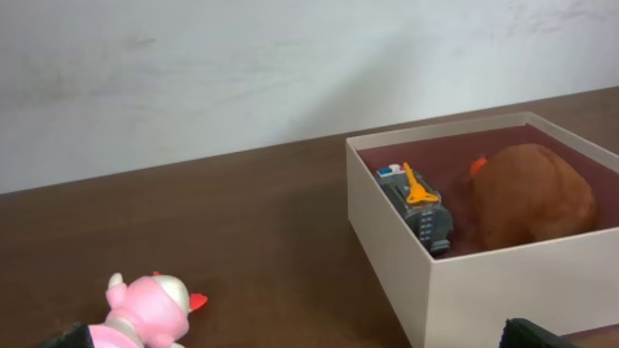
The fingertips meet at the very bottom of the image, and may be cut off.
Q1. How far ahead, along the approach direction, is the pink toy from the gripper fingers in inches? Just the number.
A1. 6.6

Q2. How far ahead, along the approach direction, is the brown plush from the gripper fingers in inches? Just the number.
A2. 8.9

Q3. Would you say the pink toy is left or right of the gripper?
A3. left

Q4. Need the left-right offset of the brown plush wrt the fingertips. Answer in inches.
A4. right: 7.2

